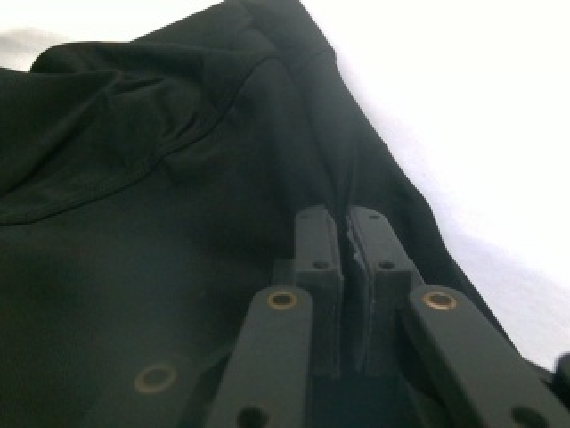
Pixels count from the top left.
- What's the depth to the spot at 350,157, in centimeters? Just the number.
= 16.2
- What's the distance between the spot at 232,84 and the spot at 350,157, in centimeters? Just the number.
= 7.5
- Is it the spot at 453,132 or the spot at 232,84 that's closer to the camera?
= spot at 453,132
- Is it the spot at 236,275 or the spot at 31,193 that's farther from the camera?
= spot at 31,193
